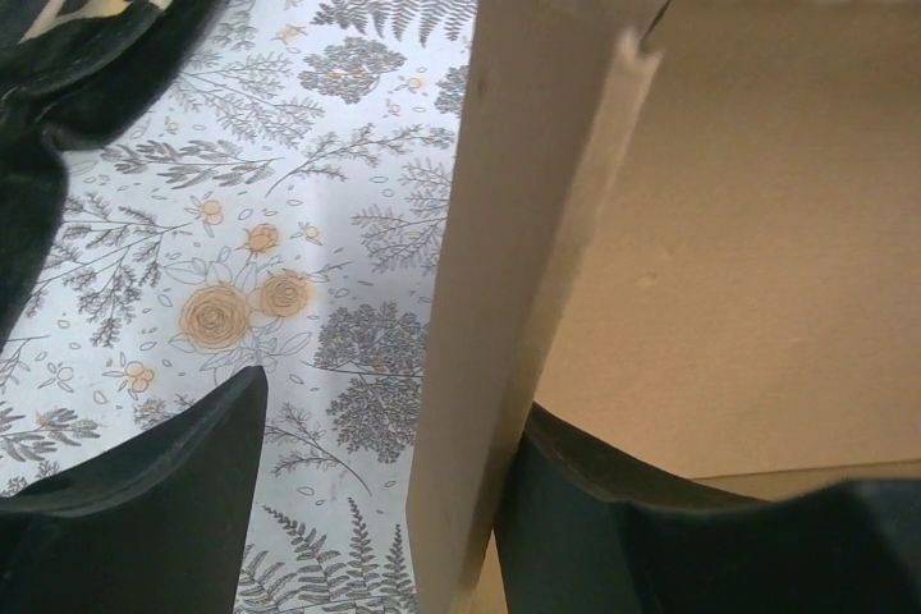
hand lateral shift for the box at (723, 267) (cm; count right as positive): +10.9
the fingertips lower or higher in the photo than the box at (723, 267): lower
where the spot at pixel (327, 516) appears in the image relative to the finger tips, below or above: below
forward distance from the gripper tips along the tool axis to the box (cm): 3.9
